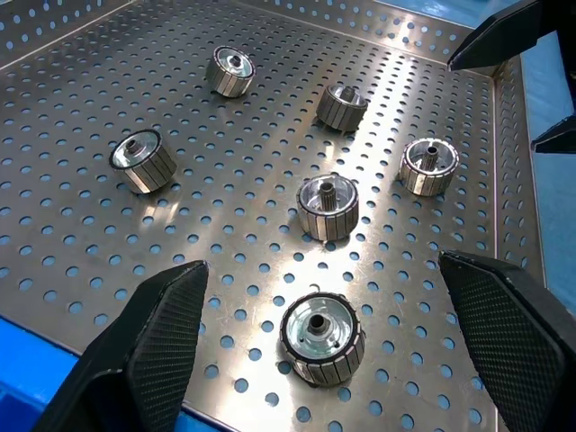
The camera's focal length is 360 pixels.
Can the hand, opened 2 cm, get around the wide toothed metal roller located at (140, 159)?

no

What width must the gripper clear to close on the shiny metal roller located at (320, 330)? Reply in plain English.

About 4.1 cm, judging by the image.

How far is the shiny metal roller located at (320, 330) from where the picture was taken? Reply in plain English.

It's about 17.9 cm away.

